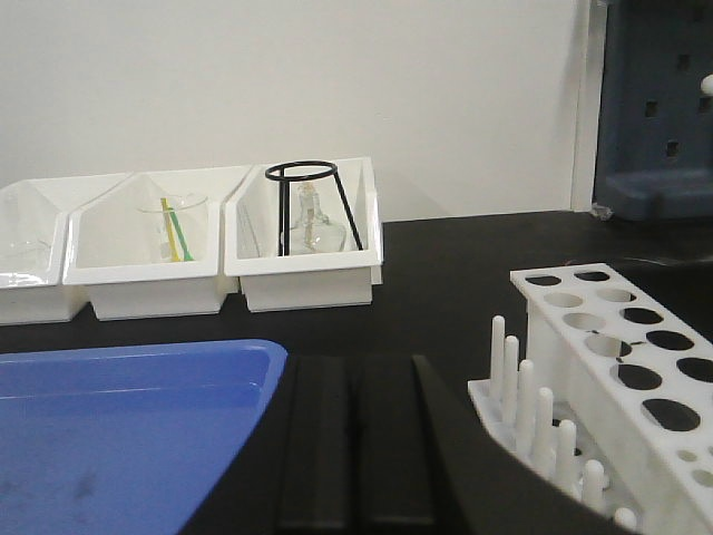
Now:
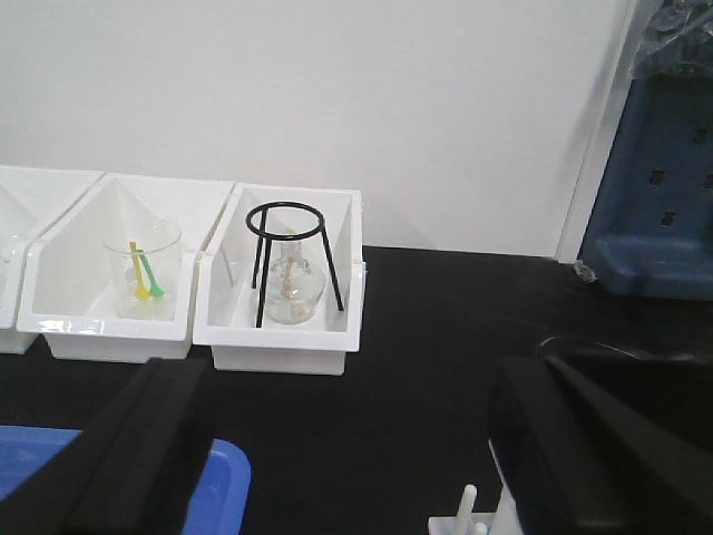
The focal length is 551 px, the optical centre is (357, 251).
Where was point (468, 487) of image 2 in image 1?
[496, 318]
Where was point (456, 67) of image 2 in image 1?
[442, 34]
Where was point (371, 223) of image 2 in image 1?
[386, 199]
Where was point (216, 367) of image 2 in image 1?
[250, 309]
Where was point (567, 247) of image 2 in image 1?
[580, 196]
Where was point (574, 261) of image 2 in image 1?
[590, 208]
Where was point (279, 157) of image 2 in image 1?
[292, 145]
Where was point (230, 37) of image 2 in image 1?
[236, 37]
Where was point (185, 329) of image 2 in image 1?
[217, 266]
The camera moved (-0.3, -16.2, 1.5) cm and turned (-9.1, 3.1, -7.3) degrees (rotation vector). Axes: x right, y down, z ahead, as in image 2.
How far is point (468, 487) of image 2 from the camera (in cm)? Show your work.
Match in image 1: (496, 318)
Lens distortion: small
With the camera's turn undone = (496, 318) rotated by (9.1, -3.1, 7.3) degrees = (460, 245)
Disparity in y = 245 - 487 = -242 px
Pixels from centre = 245 - 251 = -6 px
Depth = (focal length × move down - pixels from centre × move ahead) / disparity = (551 × (-16.2) - (-6) × 1.5) / (-242) = (-8926.2 - (-9)) / (-242) = -8917.2 / (-242) = 36.8 cm
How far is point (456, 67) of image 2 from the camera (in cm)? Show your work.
Match in image 1: (442, 34)
Lens distortion: small
With the camera's turn undone = (442, 34) rotated by (9.1, -3.1, 7.3) degrees = (452, -60)
Disparity in y = -60 - 67 = -127 px
Pixels from centre = -60 - 251 = -311 px
Depth = (focal length × move down - pixels from centre × move ahead) / disparity = (551 × (-16.2) - (-311) × 1.5) / (-127) = (-8926.2 - (-466.5)) / (-127) = -8459.7 / (-127) = 66.6 cm
